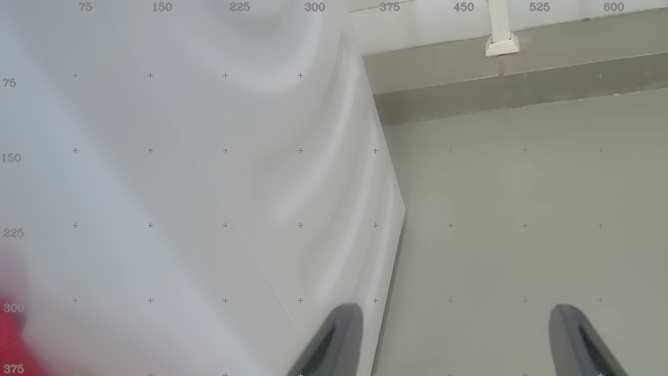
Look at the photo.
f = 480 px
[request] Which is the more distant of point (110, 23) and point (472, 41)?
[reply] Point (472, 41) is the more distant one.
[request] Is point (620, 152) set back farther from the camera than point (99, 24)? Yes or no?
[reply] Yes.
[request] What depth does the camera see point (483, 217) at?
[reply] It's 27.1 in away.
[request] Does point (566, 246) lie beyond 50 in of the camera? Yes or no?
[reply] No.
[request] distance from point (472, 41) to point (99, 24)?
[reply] About 36.0 in.
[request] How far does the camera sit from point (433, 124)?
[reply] Roughly 37.7 in.
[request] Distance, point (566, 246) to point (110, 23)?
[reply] It comes to 21.4 in.
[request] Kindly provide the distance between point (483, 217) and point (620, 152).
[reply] Roughly 10.2 in in a straight line.
